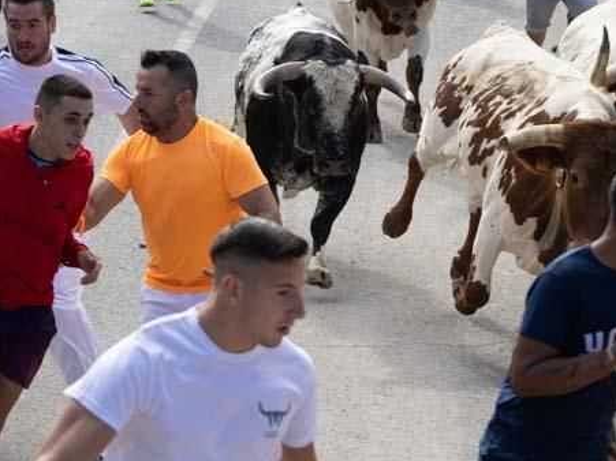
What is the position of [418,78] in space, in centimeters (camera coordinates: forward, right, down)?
(1549, 83, -115)

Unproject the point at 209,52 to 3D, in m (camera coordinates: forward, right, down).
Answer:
(17.89, -0.85, -1.54)

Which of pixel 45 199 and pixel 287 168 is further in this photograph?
pixel 287 168

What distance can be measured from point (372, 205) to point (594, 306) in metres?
7.41

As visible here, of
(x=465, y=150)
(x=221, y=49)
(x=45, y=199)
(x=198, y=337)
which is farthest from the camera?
(x=221, y=49)

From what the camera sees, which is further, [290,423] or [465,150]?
[465,150]

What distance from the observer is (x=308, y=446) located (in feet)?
18.7

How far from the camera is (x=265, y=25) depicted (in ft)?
42.0

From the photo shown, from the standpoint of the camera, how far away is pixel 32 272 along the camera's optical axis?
803 cm

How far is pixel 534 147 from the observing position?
9390 mm

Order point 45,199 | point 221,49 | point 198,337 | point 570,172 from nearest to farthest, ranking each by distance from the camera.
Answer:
point 198,337 → point 45,199 → point 570,172 → point 221,49

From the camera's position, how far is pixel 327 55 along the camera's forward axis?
11.9 meters

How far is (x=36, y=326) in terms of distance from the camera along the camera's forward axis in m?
8.13

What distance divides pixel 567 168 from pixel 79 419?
4550 millimetres

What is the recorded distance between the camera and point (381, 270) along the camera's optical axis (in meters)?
12.4

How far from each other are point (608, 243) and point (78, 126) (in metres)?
2.37

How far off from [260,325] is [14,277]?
2772 millimetres

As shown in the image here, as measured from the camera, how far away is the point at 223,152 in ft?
27.3

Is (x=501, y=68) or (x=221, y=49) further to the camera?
(x=221, y=49)

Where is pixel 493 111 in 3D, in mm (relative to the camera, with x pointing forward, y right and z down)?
(11434, 1035, -666)

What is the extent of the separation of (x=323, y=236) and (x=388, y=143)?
11.8 ft

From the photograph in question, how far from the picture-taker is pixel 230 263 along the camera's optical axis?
17.8ft

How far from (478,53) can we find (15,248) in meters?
4.81
